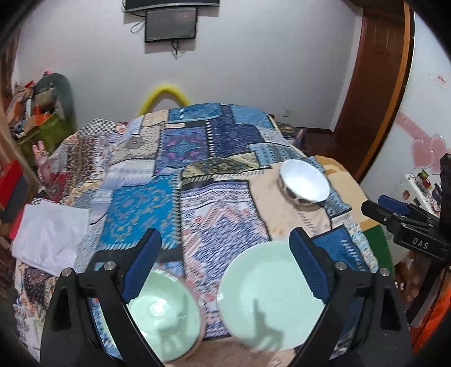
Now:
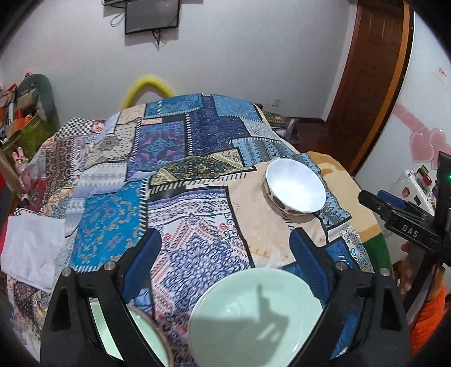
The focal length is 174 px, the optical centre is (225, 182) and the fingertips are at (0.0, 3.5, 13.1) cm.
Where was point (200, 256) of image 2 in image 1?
[228, 232]
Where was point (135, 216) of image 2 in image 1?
[169, 202]
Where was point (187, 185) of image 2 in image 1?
[215, 177]
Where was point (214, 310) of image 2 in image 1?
[239, 278]
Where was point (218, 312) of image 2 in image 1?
[243, 278]
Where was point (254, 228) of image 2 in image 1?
[271, 212]
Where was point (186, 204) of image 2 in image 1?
[215, 192]
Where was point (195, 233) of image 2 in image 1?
[223, 215]
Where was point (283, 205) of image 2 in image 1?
[295, 195]
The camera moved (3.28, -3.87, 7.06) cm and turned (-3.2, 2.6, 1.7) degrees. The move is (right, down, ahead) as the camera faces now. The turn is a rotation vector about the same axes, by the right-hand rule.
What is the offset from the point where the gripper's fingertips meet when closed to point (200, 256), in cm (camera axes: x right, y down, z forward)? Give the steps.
Match in image 1: (228, 232)
Lens distortion: too large to triangulate
Depth by eye ≈ 25.1 cm
Right of the camera ≈ -3.9 cm
Down from the camera ≈ 11.6 cm
From the fingertips = (right, down, depth) − fingertips = (-3.9, 11.6, 25.1) − (0.0, 3.5, 13.1) = (-3.9, 8.1, 12.0) cm
Between the fingers? no
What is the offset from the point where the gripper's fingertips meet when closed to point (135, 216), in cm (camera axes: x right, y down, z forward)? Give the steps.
Match in image 1: (169, 202)
Lens distortion: too large to triangulate
Depth by eye ≈ 30.4 cm
Right of the camera ≈ -17.8 cm
Down from the camera ≈ 6.7 cm
From the fingertips = (right, down, depth) − fingertips = (-17.8, 6.7, 30.4) − (0.0, 3.5, 13.1) = (-17.8, 3.2, 17.3) cm
Between the fingers? no
